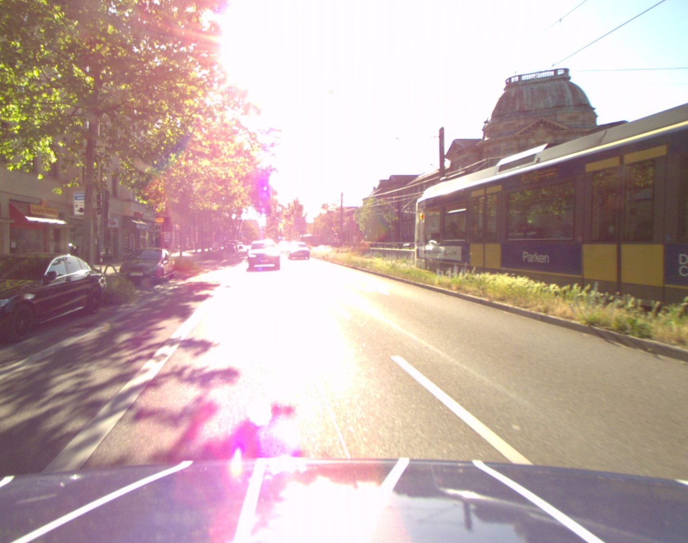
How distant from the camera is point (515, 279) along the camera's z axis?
35.7ft

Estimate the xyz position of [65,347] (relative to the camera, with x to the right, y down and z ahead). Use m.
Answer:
(-4.83, 1.33, 6.55)

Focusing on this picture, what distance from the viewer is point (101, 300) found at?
9.40m

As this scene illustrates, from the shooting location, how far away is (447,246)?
47.3ft

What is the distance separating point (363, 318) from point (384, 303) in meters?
2.00

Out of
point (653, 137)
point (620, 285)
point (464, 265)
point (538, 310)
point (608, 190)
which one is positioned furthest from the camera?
point (464, 265)

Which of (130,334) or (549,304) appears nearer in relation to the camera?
(130,334)

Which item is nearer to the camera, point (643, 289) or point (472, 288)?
point (643, 289)

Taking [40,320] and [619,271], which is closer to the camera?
[40,320]

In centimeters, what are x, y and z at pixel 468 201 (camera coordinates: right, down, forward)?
(348, -211, 1339)

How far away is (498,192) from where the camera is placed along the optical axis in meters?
11.4

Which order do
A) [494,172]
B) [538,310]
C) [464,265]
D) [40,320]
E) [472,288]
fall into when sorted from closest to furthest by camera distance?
[40,320]
[538,310]
[472,288]
[494,172]
[464,265]

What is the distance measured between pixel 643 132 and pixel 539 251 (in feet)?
9.62

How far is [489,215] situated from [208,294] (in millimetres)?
8538

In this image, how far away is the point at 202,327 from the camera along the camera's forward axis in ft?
27.0

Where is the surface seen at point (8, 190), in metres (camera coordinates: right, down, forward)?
(-14.66, -3.48, 15.72)

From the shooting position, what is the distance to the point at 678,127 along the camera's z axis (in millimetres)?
7195

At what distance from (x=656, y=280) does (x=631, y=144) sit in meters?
2.20

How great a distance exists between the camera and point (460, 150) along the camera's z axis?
79.4m

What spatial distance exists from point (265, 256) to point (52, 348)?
18.6 meters

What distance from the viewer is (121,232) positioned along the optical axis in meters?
30.0

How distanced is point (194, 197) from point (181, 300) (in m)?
15.3

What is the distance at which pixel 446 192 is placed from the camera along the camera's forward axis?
14.5m
